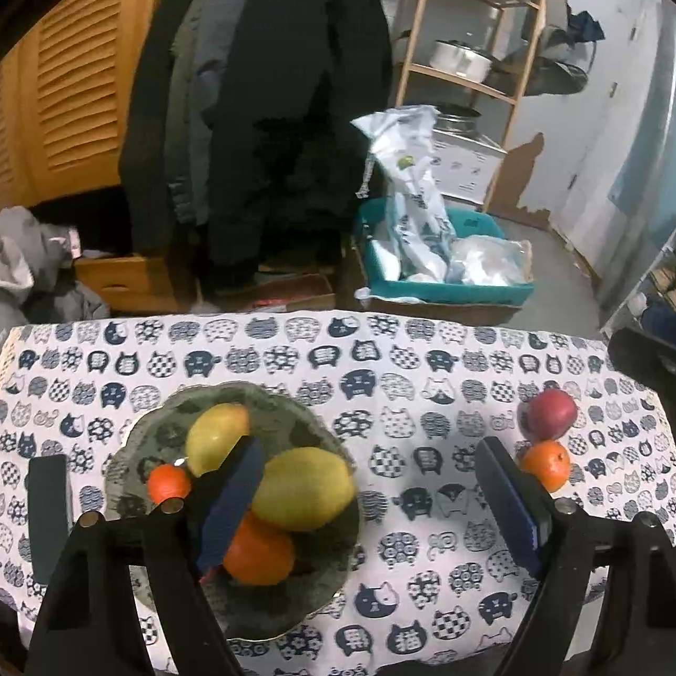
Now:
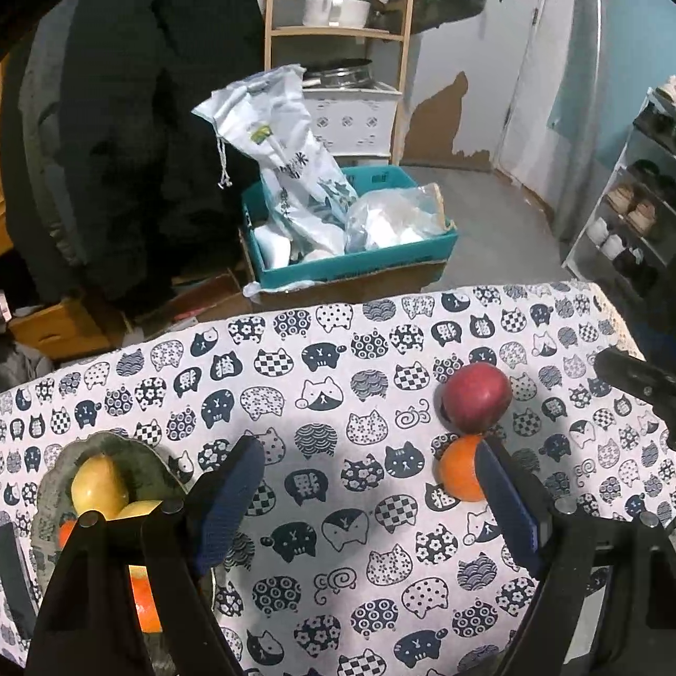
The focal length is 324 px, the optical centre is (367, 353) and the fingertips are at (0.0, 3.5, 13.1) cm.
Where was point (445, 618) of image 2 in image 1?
[516, 584]
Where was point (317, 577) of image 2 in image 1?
[431, 536]
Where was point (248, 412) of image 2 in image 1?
[386, 392]
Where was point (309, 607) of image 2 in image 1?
[423, 562]
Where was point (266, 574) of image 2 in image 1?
[393, 529]
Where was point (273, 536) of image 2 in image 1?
[401, 497]
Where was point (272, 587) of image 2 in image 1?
[397, 541]
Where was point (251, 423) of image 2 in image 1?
[388, 402]
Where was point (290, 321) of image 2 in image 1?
[419, 327]
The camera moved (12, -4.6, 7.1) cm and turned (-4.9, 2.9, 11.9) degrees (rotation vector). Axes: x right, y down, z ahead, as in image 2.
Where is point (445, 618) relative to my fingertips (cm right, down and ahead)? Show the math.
Match in image 1: (516, 584)
Lens distortion: too large to triangulate
Depth by eye ≈ 20.3 cm
Right of the camera ≈ 6.8 cm
Down from the camera ≈ 23.0 cm
From the fingertips = (right, down, depth) - fingertips = (6.8, 23.0, 20.3) - (0.0, 3.5, 13.1) = (6.8, 19.5, 7.2) cm
If I closed now, would that point be between the fingertips? no
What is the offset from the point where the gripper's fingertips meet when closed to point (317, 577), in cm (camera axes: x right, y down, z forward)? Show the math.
Match in image 1: (431, 536)
Lens distortion: too large to triangulate
Depth by eye ≈ 21.4 cm
Right of the camera ≈ -4.1 cm
Down from the camera ≈ 18.2 cm
From the fingertips = (right, down, depth) - fingertips = (-4.1, 18.2, 21.4) - (0.0, 3.5, 13.1) = (-4.1, 14.7, 8.3) cm
If I closed now, would that point be between the fingertips? no
